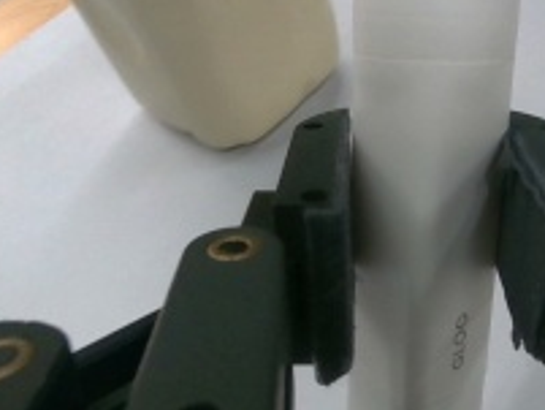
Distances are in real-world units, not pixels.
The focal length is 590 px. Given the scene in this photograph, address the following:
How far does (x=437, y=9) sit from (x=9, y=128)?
0.277 m

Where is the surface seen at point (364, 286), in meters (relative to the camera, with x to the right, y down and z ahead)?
(0.018, 0.016, 0.112)

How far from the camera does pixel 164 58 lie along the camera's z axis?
224 millimetres

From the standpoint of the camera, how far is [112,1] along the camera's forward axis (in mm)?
213

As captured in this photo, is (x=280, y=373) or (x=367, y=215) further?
(x=367, y=215)

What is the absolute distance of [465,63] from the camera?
0.090 meters

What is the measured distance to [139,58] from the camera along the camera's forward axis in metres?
0.237

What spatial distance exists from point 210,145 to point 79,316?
0.084 m

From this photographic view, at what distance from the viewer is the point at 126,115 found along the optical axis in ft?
0.990

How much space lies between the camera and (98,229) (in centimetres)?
26.0

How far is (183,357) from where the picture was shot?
0.063 meters

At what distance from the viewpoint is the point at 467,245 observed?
10.1cm

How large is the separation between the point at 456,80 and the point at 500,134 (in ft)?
0.048

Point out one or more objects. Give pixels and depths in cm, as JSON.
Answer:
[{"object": "white tube", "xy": [432, 147], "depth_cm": 9.5}, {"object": "cream cup", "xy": [193, 6], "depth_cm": 20.5}]

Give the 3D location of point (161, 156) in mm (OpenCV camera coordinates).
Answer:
(-48, -22, 277)

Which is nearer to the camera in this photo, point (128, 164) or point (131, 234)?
point (131, 234)

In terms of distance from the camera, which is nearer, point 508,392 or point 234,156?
point 508,392

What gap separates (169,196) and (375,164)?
0.170m
